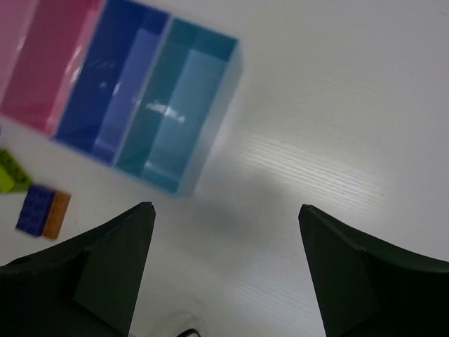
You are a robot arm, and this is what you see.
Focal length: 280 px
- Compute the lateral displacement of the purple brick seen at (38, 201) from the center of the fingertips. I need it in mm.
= left by 238
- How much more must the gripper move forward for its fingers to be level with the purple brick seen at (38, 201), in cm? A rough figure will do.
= 12
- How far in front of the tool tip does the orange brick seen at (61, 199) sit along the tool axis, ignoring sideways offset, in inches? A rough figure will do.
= 5
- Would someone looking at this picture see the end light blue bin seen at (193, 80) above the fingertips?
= Yes
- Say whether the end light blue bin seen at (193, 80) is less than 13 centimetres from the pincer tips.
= No
